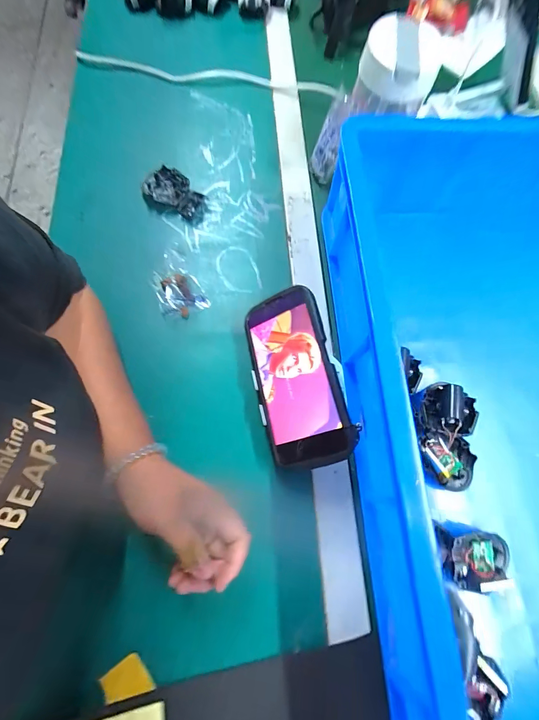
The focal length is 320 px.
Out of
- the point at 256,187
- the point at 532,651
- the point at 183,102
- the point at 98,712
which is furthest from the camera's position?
the point at 183,102

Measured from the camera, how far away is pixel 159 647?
0.285 meters

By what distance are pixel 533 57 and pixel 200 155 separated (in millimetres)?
481

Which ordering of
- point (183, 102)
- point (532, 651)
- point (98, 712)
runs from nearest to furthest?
point (98, 712)
point (532, 651)
point (183, 102)

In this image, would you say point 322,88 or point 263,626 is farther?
point 322,88

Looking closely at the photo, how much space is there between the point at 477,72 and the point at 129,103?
591mm

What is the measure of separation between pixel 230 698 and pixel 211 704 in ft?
0.053

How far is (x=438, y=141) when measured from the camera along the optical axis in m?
0.344

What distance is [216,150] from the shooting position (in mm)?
457

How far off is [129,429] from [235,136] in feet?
1.412

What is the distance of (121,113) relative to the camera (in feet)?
1.648

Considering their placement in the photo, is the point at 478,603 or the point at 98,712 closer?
the point at 98,712

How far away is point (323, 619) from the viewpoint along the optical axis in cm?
29.4

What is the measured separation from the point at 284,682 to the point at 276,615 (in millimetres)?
54

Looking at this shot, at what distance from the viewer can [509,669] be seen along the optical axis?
0.287 m

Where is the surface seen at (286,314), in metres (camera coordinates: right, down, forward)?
(0.017, -0.046, 0.329)

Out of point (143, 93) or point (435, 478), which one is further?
point (143, 93)

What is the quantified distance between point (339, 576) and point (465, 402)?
216mm

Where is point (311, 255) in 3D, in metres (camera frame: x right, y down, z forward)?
(0.054, -0.135, 0.417)

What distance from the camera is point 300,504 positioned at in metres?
0.330

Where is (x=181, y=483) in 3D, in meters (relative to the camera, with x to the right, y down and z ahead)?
(-0.073, 0.102, 0.268)

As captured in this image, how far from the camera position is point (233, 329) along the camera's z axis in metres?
0.373

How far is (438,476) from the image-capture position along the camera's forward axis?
320mm
